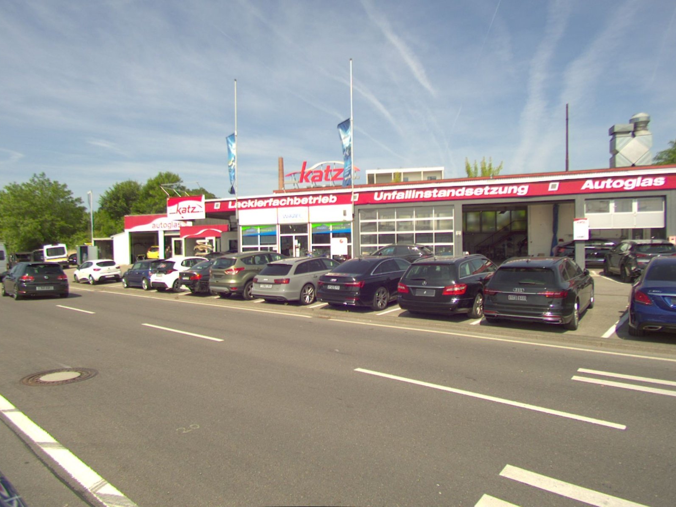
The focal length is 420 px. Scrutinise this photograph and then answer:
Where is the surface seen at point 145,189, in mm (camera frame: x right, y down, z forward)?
(-24456, -7935, 51956)

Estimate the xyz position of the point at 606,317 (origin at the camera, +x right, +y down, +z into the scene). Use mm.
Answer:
(6049, 1417, 9915)

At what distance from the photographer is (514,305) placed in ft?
28.6

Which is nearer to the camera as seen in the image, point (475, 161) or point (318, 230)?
point (318, 230)

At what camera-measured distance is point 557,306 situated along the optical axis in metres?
8.40

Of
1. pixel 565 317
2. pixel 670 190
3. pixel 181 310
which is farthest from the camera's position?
pixel 670 190

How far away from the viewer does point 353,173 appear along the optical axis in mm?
24520

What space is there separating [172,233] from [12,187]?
29.9m

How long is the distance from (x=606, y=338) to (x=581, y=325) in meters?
1.40

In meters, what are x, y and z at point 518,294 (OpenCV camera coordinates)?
(3.62, 0.80, 8.76)

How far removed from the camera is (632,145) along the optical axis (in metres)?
31.7

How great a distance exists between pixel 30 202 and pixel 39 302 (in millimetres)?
51742

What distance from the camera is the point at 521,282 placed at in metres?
8.72

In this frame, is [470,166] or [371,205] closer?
[371,205]

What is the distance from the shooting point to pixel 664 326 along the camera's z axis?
7.44 m

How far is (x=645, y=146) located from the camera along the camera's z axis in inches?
1241

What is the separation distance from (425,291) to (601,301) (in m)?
5.50

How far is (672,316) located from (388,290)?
17.7 feet

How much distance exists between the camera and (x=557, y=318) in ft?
27.4

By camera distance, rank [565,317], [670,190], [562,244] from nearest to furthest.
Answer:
1. [565,317]
2. [670,190]
3. [562,244]

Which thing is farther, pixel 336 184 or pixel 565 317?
pixel 336 184

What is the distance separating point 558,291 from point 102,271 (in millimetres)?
23979

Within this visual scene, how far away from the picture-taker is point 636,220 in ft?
68.8
